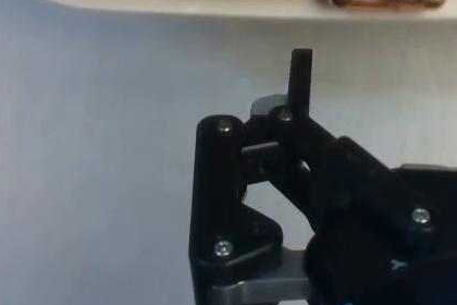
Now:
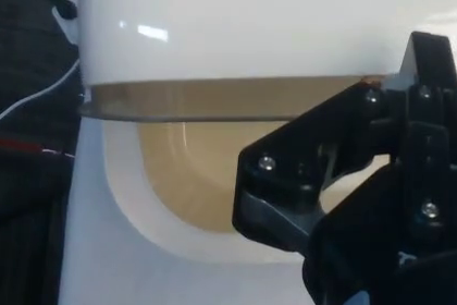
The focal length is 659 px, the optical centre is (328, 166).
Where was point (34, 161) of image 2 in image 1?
out of view
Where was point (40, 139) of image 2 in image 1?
out of view
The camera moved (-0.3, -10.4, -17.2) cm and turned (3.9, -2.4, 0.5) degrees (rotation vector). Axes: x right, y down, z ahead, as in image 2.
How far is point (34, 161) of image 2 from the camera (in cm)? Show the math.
Match in image 1: out of view, so can't triangulate
Depth: about 137.3 cm
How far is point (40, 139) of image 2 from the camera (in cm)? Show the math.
Match in image 1: out of view, so can't triangulate
Depth: about 136.6 cm
